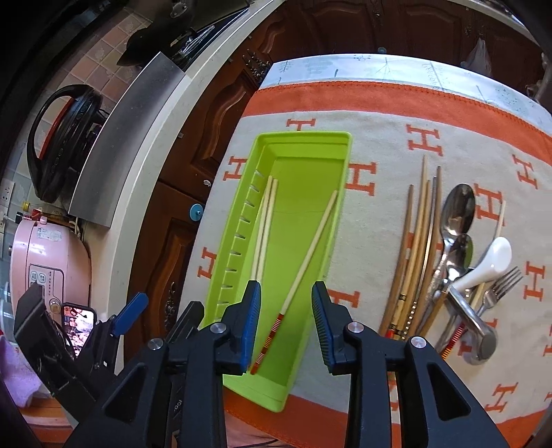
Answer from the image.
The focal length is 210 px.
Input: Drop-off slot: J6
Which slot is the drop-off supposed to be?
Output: The drop-off slot is J6.
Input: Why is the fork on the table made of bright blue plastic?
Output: The fork isn't bright blue; it has a silver metal look.
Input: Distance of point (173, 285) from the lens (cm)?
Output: The camera sees point (173, 285) at a depth of 39 cm.
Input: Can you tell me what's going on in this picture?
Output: Black gripper fingers reach over a table in a kitchen, where a green tray holds a few chopsticks and more chopsticks, spoons and a fork lie on a patterned tablecloth.
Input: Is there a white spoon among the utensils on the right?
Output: Yes, there is.
